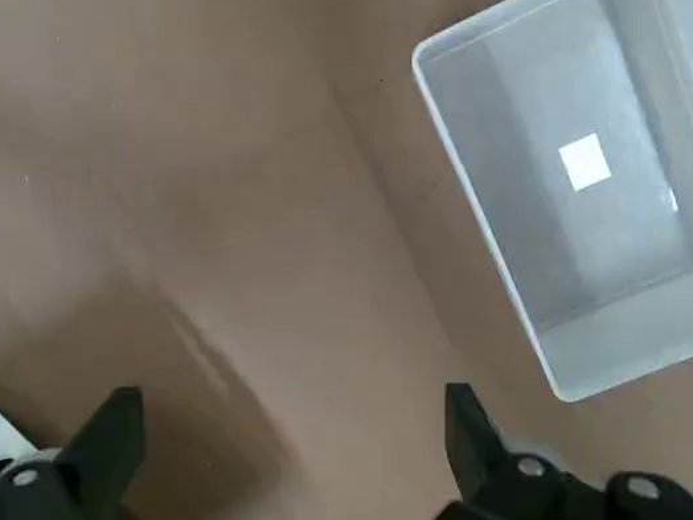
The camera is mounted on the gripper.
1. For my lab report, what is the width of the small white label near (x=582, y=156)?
approx. 3.5 cm
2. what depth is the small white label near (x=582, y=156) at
approx. 47.8 cm
